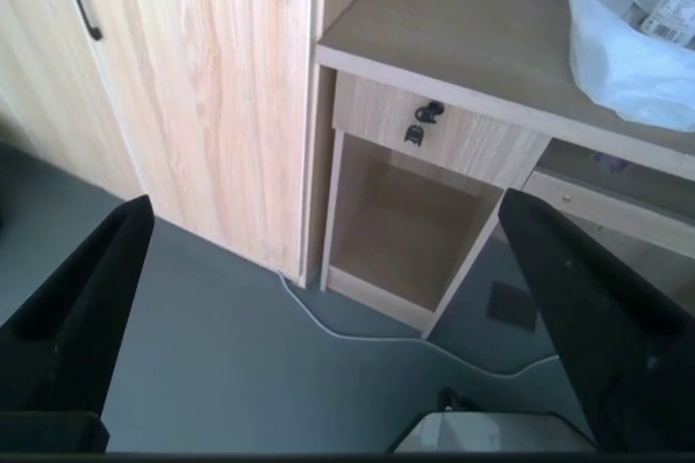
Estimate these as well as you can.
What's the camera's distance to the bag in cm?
49.5 centimeters
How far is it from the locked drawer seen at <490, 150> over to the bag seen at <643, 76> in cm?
17.7 centimeters
